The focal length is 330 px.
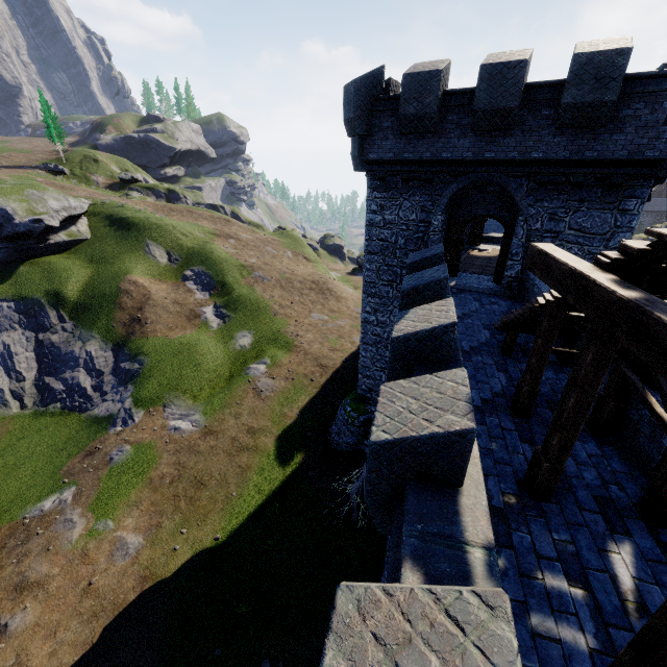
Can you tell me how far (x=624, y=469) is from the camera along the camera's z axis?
5789mm

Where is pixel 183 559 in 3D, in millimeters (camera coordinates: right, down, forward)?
(-6793, 10249, 15148)

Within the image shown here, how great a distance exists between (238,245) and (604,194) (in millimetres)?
41749

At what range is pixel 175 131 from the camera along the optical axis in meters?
76.5

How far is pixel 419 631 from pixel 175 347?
3095cm

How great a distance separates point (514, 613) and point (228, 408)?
2184cm

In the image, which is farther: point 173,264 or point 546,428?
point 173,264

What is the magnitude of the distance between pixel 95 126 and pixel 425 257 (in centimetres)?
9399

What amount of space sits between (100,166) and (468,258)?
2729 inches

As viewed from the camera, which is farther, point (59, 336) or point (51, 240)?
point (51, 240)

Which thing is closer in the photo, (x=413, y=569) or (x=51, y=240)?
(x=413, y=569)

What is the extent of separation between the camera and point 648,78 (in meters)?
9.37

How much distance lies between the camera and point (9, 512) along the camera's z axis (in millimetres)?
19734

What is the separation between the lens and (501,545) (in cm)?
466

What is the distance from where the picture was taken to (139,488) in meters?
18.6

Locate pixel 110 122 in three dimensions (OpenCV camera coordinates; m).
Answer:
(-48.87, -46.35, 73.25)

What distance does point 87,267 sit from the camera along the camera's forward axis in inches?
1430

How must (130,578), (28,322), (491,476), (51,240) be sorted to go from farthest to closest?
(51,240) > (28,322) > (130,578) > (491,476)

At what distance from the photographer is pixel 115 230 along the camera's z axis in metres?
40.2

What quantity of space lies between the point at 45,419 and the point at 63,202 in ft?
81.8

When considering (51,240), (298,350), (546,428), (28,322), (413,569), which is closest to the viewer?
(413,569)

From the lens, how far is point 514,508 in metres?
5.16

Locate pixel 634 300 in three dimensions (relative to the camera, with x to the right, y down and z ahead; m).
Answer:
(2.60, -0.28, 2.88)
